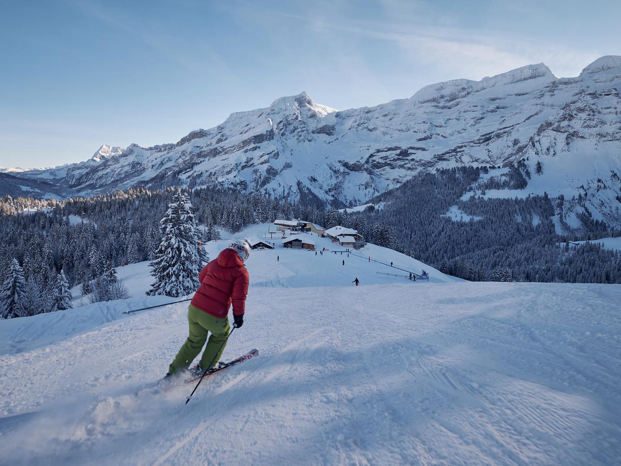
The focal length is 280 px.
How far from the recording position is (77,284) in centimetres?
6102

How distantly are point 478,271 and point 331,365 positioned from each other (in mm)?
74540

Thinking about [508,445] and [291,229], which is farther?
[291,229]

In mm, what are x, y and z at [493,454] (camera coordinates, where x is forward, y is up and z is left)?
(2684, -2113, -1733)

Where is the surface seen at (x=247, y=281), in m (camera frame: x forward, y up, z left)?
(4.70, -0.83, 1.08)

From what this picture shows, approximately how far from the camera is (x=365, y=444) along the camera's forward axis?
9.53ft

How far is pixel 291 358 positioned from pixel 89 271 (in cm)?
7208

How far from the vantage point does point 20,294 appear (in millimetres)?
30134

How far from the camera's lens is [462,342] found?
6.02 meters

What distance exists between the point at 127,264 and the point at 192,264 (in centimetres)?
5089

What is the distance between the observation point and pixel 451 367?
4747 millimetres

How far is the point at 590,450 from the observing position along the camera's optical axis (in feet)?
8.88

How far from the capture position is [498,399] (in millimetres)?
3666

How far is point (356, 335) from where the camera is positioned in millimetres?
6904

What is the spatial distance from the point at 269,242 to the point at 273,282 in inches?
1257

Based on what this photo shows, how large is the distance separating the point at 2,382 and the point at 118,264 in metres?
82.2

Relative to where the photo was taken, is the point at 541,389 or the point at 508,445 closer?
the point at 508,445

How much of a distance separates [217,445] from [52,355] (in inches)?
203

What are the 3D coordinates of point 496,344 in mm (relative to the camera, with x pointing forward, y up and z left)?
(5819, -2302, -3817)

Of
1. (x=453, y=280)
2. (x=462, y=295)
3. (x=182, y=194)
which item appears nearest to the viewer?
(x=462, y=295)

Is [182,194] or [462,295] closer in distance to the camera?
[462,295]

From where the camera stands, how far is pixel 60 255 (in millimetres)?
72720

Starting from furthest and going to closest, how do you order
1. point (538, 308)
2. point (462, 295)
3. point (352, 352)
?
point (462, 295) → point (538, 308) → point (352, 352)
